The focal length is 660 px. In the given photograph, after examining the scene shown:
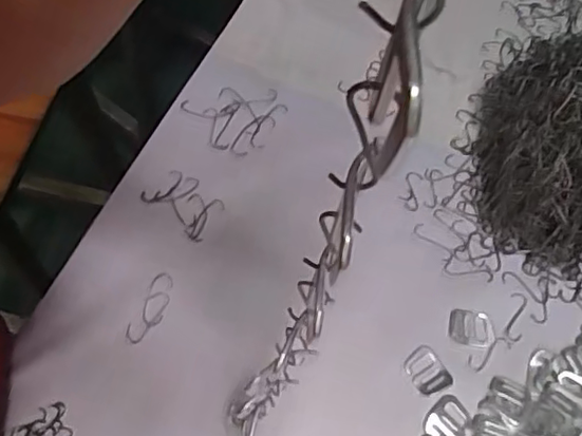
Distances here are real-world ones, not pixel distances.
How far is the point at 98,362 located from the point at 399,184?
27.7cm

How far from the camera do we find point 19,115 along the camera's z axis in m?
0.73

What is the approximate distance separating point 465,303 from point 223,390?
193 mm

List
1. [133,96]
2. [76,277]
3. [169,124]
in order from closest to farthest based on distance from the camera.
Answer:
[76,277] < [169,124] < [133,96]

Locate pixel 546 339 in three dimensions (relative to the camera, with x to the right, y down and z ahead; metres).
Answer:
(0.189, 0.090, 0.502)

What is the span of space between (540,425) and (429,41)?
1.144 ft

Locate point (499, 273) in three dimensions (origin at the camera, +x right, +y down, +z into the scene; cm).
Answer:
(16.1, 4.3, 52.3)

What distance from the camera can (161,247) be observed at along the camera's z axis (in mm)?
504

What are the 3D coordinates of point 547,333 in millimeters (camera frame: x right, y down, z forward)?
(191, 86, 505)

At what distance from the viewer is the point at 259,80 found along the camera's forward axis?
589mm

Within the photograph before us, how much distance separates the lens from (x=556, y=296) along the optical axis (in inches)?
20.45

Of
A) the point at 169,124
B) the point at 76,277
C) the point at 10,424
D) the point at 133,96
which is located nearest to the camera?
the point at 10,424

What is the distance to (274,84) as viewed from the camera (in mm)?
582

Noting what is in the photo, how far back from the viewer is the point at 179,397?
0.46 metres

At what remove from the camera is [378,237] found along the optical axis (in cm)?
51.8

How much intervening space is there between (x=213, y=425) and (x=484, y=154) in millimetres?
316

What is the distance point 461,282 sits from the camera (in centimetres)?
51.6

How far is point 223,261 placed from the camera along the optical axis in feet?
1.67

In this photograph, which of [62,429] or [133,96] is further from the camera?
[133,96]

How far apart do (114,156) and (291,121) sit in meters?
0.61

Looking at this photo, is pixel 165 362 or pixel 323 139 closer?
pixel 165 362

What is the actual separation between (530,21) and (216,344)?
1.472 ft

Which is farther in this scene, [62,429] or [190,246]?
[190,246]
